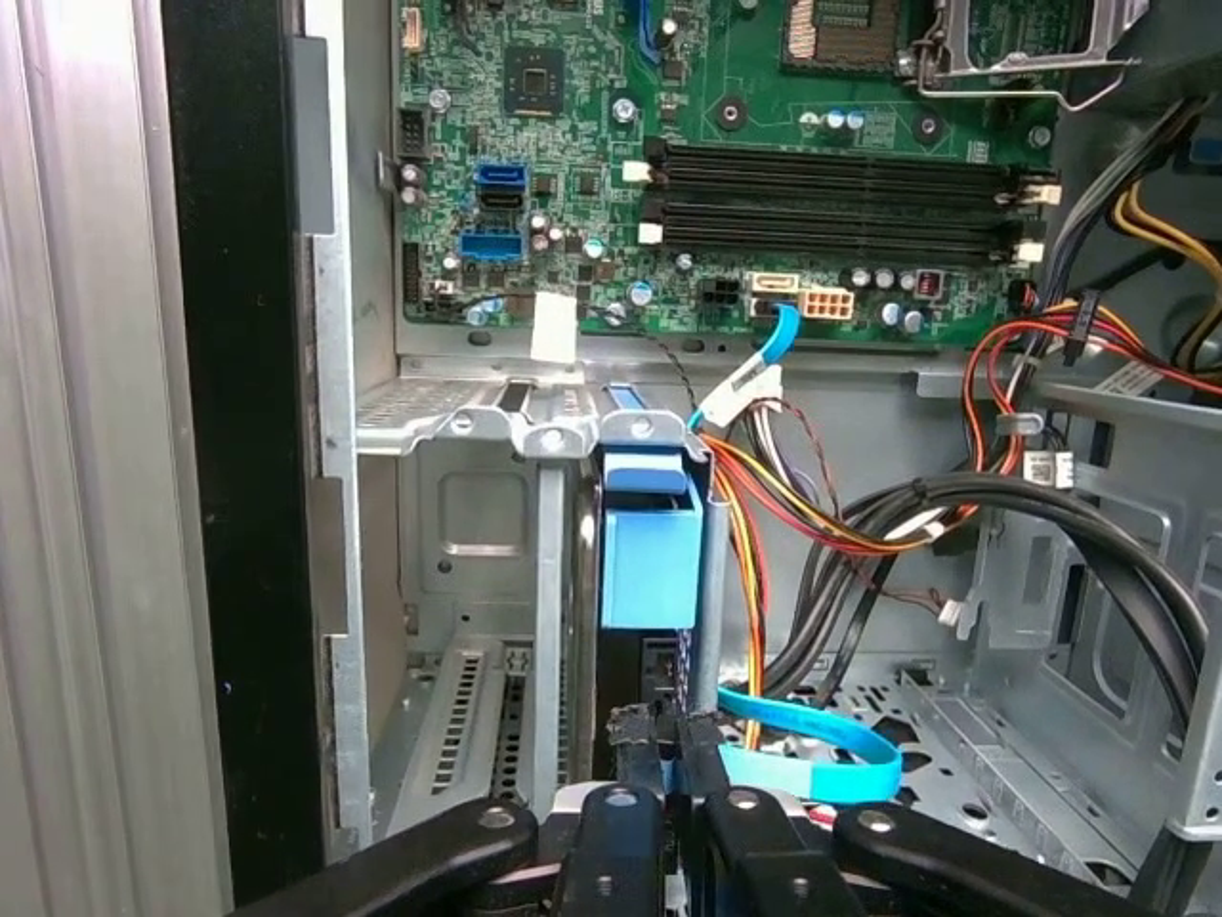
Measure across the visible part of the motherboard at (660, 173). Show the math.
Actual span ≈ 23.5 cm
Opposite edges: (400, 173), (1051, 173)
Apparent span = 1051 - 400 = 651 px
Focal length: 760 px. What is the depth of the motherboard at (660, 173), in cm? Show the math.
Distance = focal length * actual span / apparent span = 760 * 23.5 / 651 = 27.4 cm
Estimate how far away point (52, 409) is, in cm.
29.9
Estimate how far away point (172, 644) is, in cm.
32.3
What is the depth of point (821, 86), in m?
0.276
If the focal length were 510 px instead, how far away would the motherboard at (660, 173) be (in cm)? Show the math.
Distance = focal length * actual span / apparent span = 510 * 23.5 / 651 = 18.4 cm
